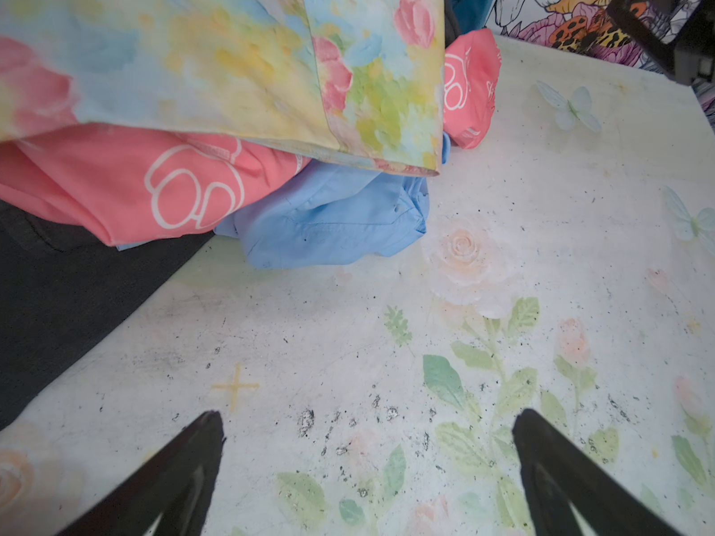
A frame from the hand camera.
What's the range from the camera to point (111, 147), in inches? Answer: 4.5 inches
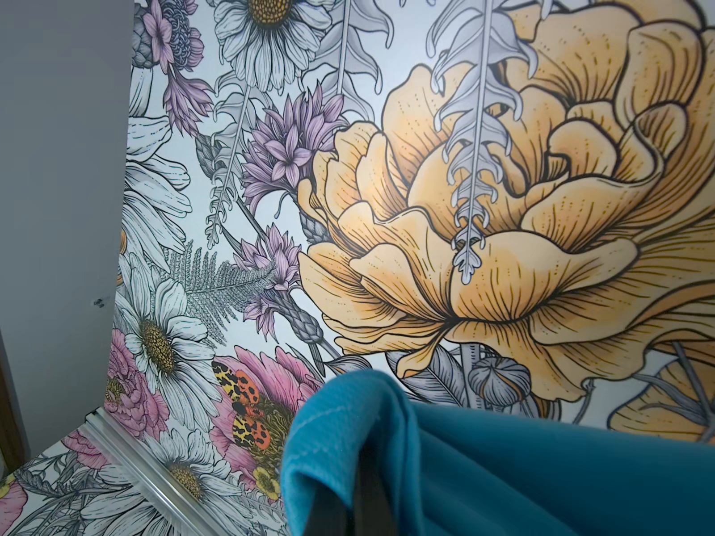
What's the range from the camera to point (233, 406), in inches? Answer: 18.1 inches
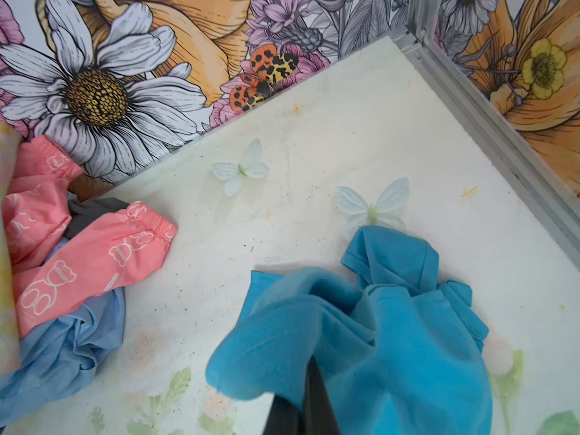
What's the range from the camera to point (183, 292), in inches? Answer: 15.5 inches
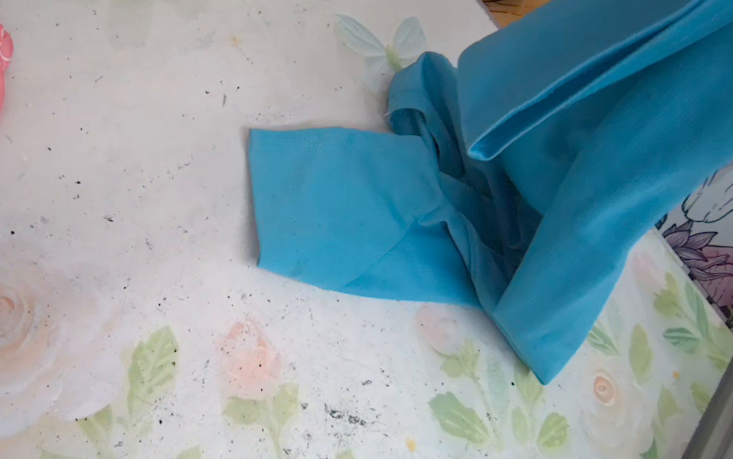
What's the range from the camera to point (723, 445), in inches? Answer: 19.4 inches
